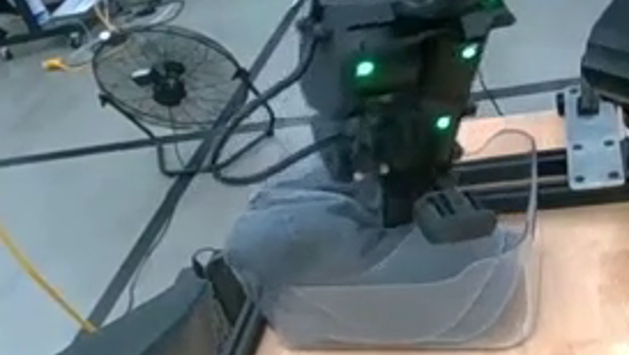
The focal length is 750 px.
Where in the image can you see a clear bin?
(508, 298)

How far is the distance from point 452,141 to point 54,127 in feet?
10.841

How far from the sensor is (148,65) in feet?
8.711

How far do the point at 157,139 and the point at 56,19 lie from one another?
175.7 cm

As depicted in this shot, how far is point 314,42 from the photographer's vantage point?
1.704ft

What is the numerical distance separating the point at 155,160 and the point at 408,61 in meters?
2.587

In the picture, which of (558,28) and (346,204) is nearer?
(346,204)

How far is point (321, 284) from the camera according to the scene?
0.590 m

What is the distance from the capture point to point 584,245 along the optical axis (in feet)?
2.156

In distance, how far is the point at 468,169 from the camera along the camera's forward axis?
0.766 metres

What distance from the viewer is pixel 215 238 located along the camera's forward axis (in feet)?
7.899

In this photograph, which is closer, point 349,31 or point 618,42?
point 349,31

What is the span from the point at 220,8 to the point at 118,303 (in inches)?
88.09

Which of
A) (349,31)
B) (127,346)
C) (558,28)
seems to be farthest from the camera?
(558,28)

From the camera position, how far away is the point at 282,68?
3269 millimetres

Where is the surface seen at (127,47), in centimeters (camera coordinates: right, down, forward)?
(-66.1, -46.3, 267.7)

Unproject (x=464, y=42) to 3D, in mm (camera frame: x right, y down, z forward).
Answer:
(103, -92, 507)

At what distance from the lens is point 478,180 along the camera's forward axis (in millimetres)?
758
